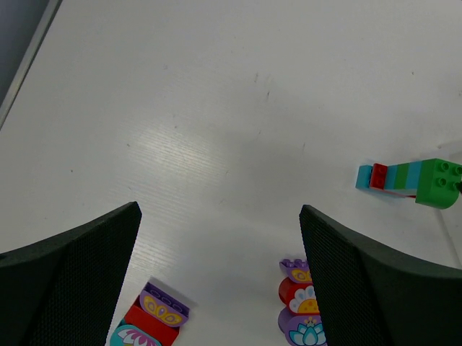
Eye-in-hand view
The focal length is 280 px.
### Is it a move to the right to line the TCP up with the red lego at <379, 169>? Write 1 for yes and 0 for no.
1

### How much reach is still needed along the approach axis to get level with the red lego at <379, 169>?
15.4 centimetres

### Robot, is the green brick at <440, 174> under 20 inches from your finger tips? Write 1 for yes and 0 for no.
1

